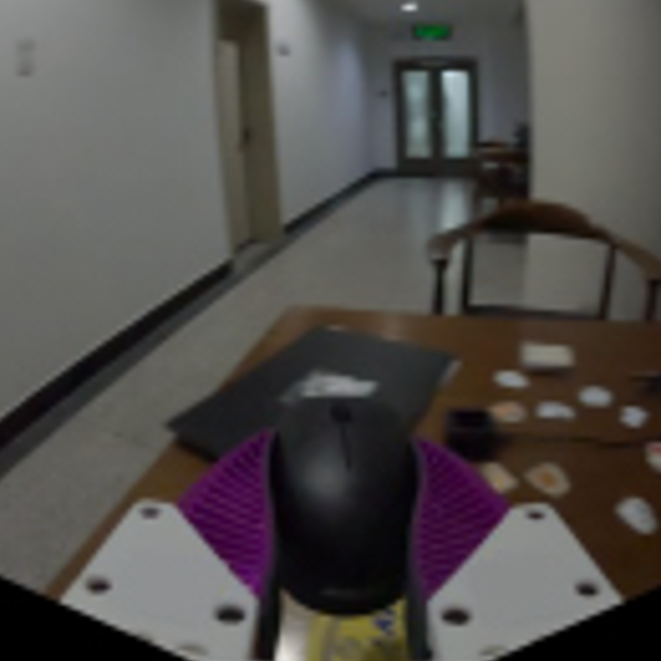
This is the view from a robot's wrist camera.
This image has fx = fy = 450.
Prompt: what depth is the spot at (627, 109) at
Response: 108.6 cm.

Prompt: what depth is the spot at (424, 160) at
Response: 669.3 cm.

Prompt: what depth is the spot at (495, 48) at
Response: 547.5 cm.

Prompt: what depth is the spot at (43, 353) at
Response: 168.4 cm.

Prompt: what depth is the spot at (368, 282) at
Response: 297.2 cm.

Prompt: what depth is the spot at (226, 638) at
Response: 5.9 cm.

